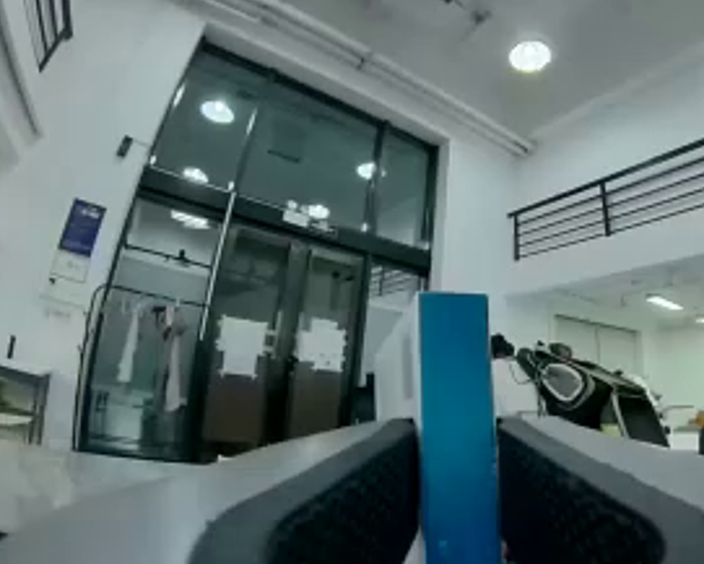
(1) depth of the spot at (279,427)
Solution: Roughly 3.95 m from the viewpoint.
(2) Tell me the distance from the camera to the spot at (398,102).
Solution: 4.78 m, roughly.
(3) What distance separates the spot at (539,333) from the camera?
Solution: I'd say 5.23 m.
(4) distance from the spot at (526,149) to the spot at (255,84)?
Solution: 3.92 m or so.
